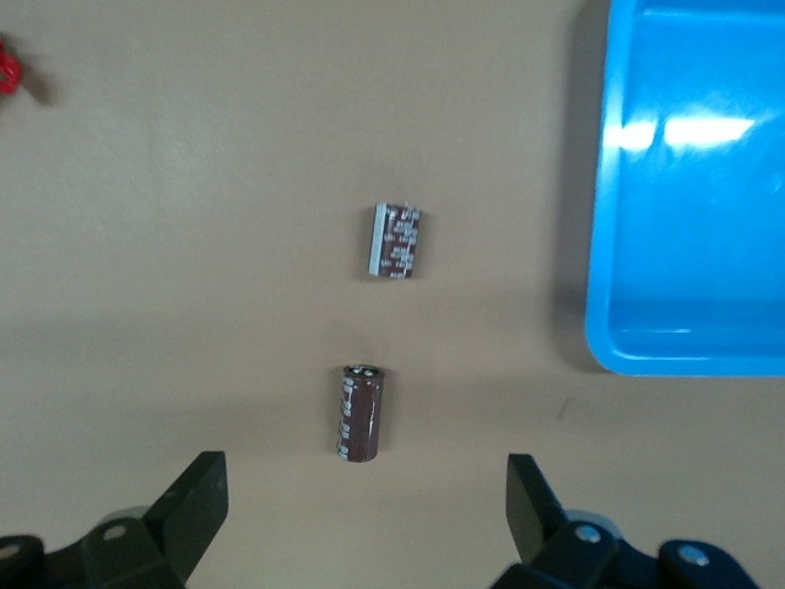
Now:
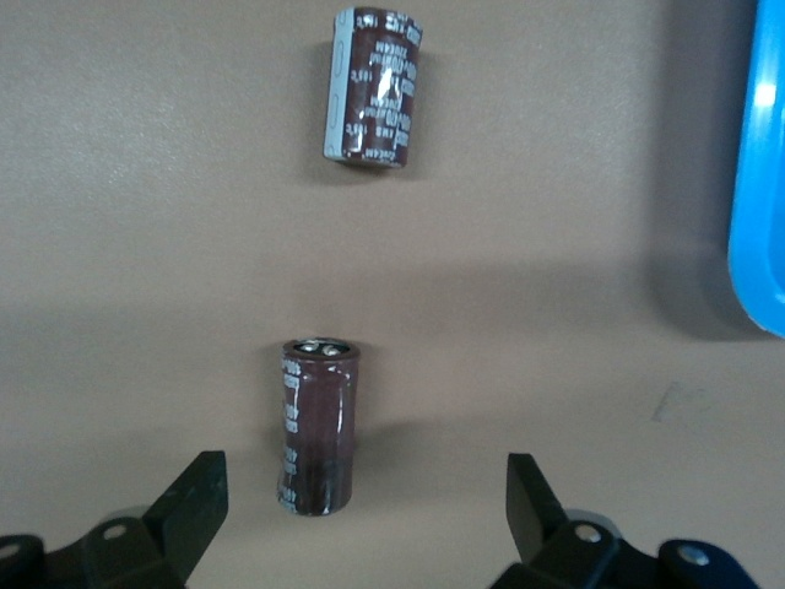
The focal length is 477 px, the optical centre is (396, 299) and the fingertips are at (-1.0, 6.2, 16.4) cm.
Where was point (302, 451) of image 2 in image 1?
[352, 426]
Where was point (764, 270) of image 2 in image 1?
[605, 338]
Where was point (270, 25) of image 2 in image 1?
[340, 198]
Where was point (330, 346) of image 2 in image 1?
[368, 370]
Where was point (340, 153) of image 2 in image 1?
[377, 274]
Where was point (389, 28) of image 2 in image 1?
[403, 216]
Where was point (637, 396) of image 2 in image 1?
[547, 404]
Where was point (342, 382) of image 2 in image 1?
[374, 390]
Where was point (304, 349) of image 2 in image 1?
[354, 371]
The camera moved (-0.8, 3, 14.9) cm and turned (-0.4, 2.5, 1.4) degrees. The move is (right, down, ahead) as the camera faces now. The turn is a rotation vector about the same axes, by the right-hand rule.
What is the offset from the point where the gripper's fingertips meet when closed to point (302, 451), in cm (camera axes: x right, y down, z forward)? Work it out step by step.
Match in image 1: (352, 426)
Lens distortion: small
Without the rotation = (352, 426) rotated by (0.4, -2.5, -1.4) degrees = (334, 424)
Parallax in x = 334 - 302 = 32 px
Pixels from centre = 334 - 396 = -62 px
Depth = (focal length · move right - pixels from centre · move ahead) / parallax = (477 · (-0.8) - (-62) · 14.9) / 32 = (-381.6 - (-923.8)) / 32 = 542.2 / 32 = 16.9 cm
Right of the camera = (x - centre x) · depth / focal length = (302 - 396) · 16.9 / 477 = -3.3 cm
Down from the camera = (y - centre y) · depth / focal length = (451 - 299) · 16.9 / 477 = 5.4 cm
From the fingertips = (right, down, depth) - fingertips = (-3.3, 5.4, 16.9) - (-1.0, 6.2, 16.4) = (-2.3, -0.8, 0.5) cm
Between the fingers? maybe
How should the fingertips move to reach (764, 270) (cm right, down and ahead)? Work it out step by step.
Match in image 1: (605, 338)
Lens distortion: small
Without the rotation = (605, 338) rotated by (0.4, -2.5, -1.4) degrees = (581, 329)
Parallax in x = 581 - 764 = -183 px
Pixels from centre = 581 - 396 = 185 px
Depth = (focal length · move right - pixels from centre · move ahead) / parallax = (477 · (-0.8) - 185 · 14.9) / (-183) = (-381.6 - 2756.5) / (-183) = -3138.1 / (-183) = 17.1 cm
Right of the camera ≈ 13.4 cm
Down from the camera ≈ -1.1 cm
From the fingertips = (right, down, depth) - fingertips = (13.4, -1.1, 17.1) - (-1.0, 6.2, 16.4) = (14.4, -7.3, 0.7) cm
Between the fingers? no
